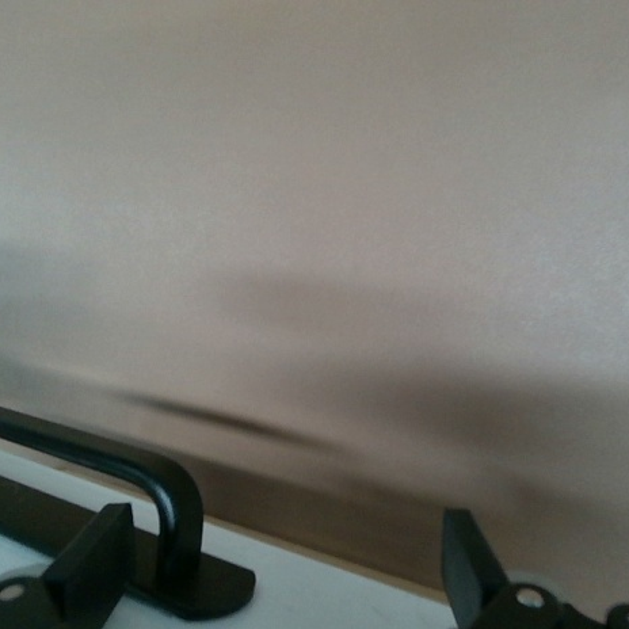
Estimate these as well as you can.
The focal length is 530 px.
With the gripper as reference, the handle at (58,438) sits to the left.
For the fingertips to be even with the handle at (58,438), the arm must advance 22mm.
